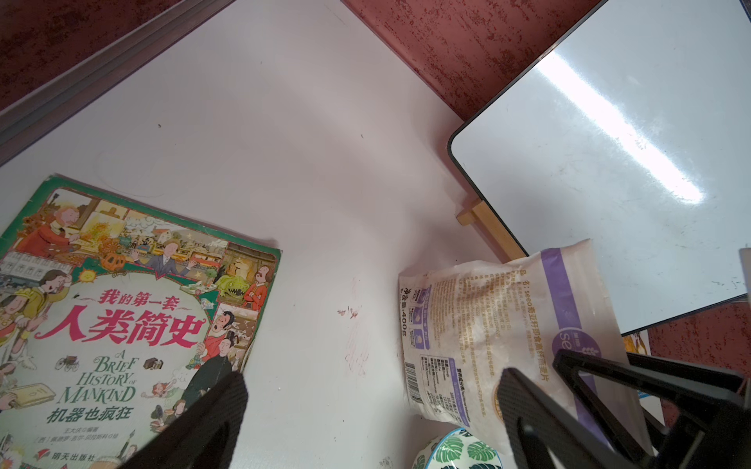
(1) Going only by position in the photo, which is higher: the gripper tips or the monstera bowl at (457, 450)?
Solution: the gripper tips
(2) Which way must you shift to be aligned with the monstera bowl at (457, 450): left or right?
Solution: right
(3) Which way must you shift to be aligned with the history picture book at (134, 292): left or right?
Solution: left
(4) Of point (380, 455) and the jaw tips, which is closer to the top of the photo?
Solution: the jaw tips
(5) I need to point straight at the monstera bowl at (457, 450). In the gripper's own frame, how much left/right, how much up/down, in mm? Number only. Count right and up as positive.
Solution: [97, -255]
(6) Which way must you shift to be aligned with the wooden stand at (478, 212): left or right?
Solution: right
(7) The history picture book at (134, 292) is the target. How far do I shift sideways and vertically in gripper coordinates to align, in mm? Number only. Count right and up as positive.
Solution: [-195, -50]
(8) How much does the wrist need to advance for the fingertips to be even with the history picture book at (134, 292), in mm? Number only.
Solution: 110
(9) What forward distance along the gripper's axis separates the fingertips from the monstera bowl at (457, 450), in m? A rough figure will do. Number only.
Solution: 0.10
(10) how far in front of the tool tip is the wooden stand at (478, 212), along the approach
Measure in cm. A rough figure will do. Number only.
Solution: 30
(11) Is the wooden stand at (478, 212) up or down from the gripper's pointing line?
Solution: down
